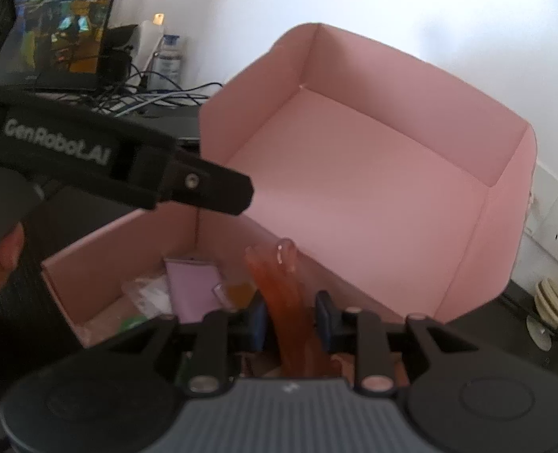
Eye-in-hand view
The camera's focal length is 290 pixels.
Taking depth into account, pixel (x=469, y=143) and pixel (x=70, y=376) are two hundred thirty-two millimetres apart.
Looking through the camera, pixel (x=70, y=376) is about forty-nine millimetres away.
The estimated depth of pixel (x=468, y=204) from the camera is one hundred sixty-six millimetres.
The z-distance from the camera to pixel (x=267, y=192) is one hundred eighty-three millimetres.
